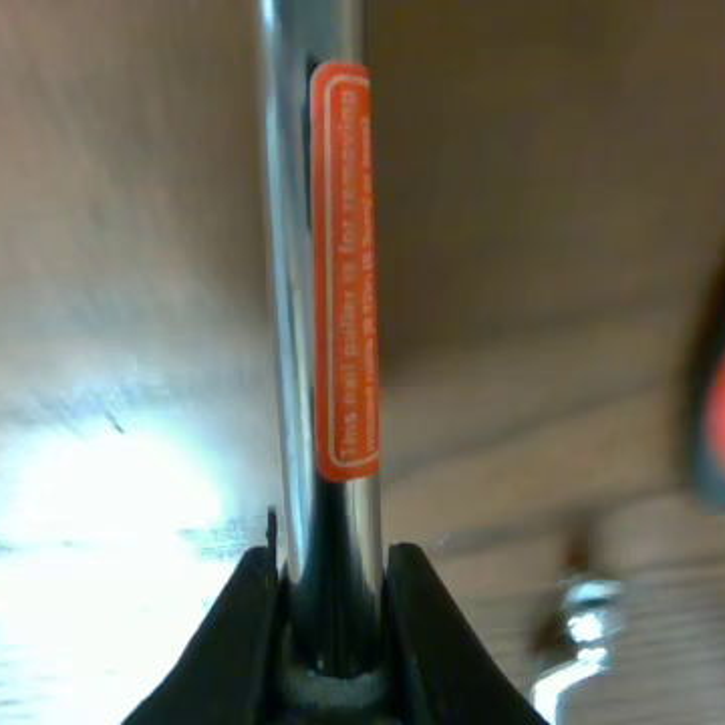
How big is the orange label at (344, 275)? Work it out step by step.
Real span ≈ 4.1 cm
Opposite edges: (340, 63), (348, 477)
Span in pixels = √((348 − 340)² + (477 − 63)²) = 414 px
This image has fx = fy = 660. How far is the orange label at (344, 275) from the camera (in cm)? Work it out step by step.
Distance = focal length × real span / span in pixels = 660 × 4.1 / 414 = 6.5 cm
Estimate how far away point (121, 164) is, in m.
0.119
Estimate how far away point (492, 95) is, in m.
0.119
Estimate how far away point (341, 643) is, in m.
0.064
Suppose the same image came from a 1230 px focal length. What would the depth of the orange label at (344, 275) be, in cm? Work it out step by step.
Distance = focal length × real span / span in pixels = 1230 × 4.1 / 414 = 12.2 cm
